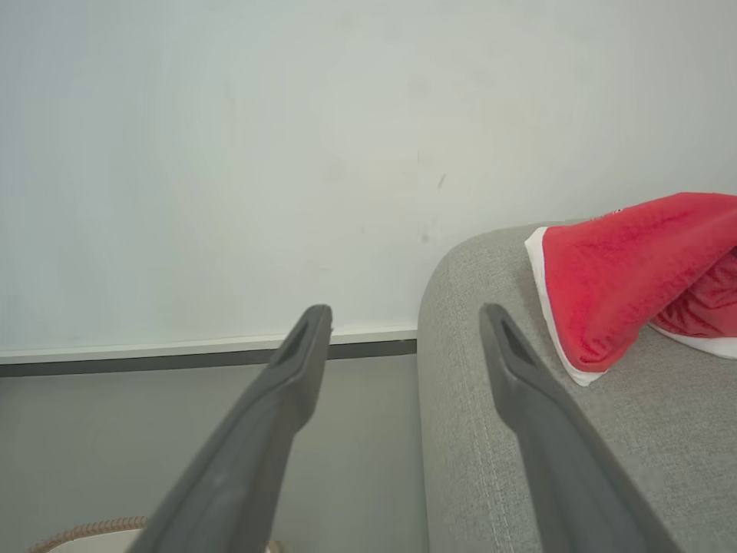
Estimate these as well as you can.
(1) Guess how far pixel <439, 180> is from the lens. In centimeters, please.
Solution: 53.3
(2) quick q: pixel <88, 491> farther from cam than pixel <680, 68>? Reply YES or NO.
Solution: YES
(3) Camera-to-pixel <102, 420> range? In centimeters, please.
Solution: 71.2
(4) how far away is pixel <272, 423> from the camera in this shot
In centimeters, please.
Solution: 7.7
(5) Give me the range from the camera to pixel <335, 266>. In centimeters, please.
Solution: 62.6
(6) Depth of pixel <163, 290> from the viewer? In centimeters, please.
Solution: 68.6
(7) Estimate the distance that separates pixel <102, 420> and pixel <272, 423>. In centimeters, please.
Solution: 82.3
